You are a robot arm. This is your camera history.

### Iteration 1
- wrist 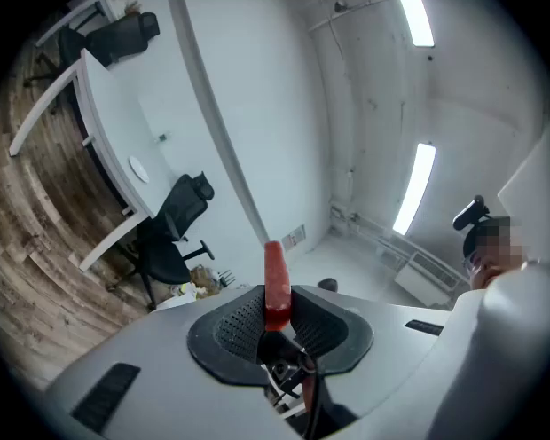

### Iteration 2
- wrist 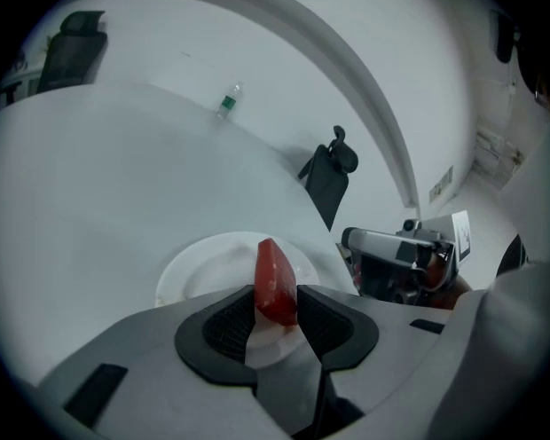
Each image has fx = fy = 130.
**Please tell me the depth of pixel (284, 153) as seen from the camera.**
Seen from the camera, pixel (284, 153) lies at a depth of 0.85 metres.

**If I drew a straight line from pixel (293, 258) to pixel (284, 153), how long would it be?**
Going straight from pixel (293, 258) to pixel (284, 153) covers 0.84 metres.

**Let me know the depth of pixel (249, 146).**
The camera is separated from pixel (249, 146) by 0.49 metres.

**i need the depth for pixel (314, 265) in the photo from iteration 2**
The depth of pixel (314, 265) in the photo from iteration 2 is 0.22 metres.

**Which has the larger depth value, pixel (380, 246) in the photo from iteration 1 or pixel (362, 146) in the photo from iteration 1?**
For pixel (380, 246) in the photo from iteration 1 versus pixel (362, 146) in the photo from iteration 1, the deeper object is pixel (380, 246) in the photo from iteration 1.

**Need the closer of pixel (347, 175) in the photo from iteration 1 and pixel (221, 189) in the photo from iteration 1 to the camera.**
Of pixel (347, 175) in the photo from iteration 1 and pixel (221, 189) in the photo from iteration 1, the one in front from the camera's view is pixel (221, 189) in the photo from iteration 1.

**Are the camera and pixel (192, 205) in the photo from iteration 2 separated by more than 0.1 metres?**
Yes.

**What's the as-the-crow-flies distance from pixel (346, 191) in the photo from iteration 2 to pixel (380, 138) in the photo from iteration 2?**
Measured in 3D, the distance from pixel (346, 191) in the photo from iteration 2 to pixel (380, 138) in the photo from iteration 2 is 0.55 metres.

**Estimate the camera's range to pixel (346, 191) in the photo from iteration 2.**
The photo places pixel (346, 191) in the photo from iteration 2 at a depth of 1.14 metres.

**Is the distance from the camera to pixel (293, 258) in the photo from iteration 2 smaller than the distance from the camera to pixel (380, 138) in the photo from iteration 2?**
Yes.

